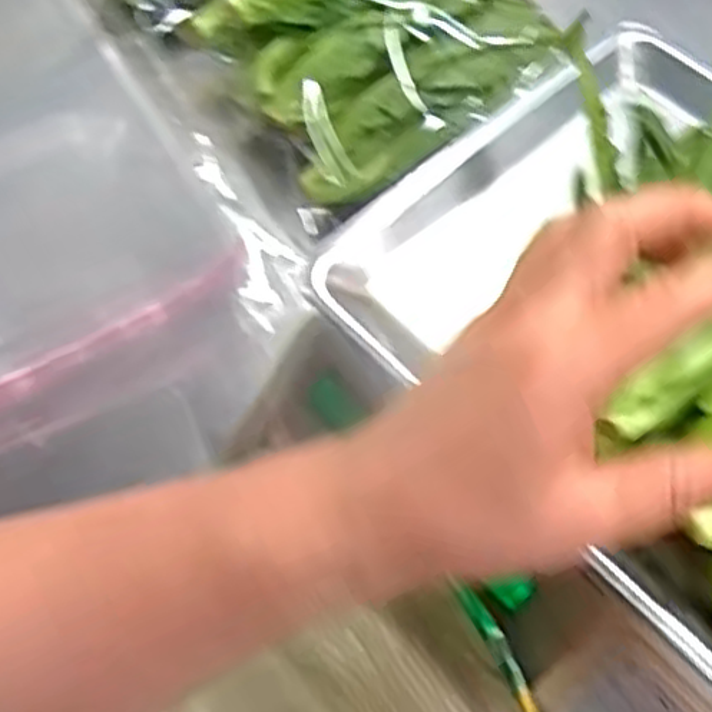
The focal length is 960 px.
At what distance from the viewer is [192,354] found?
554 mm

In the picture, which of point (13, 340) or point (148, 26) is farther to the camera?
point (148, 26)

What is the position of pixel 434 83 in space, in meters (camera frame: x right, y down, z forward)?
(0.049, -0.167, 0.581)

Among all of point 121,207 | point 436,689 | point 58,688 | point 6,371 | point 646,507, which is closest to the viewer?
point 646,507

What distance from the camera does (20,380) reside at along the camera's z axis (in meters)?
0.558

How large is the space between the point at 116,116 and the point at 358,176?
0.591 ft

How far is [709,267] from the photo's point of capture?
262mm

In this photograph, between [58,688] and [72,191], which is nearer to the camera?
[58,688]

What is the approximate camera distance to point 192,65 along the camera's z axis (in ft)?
2.319

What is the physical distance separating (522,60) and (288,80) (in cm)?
14.6

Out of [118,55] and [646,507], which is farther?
[118,55]

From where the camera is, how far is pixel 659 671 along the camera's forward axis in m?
0.379

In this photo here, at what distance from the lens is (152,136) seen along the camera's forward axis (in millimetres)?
628

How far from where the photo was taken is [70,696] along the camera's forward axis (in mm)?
310

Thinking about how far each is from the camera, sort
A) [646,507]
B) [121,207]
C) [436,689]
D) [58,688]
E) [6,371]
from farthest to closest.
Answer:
[121,207], [6,371], [436,689], [58,688], [646,507]

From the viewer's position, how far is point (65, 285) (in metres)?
0.590

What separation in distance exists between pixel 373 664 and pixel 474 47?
14.40 inches

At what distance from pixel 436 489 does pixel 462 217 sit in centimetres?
23.4

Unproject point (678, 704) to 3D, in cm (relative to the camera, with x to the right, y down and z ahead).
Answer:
(12.8, 13.8, 37.6)

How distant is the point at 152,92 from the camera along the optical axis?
0.636 metres

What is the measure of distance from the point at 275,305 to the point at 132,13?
0.241 m

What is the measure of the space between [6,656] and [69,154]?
15.65 inches

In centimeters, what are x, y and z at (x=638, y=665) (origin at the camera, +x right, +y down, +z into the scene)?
(11.5, 12.6, 38.8)
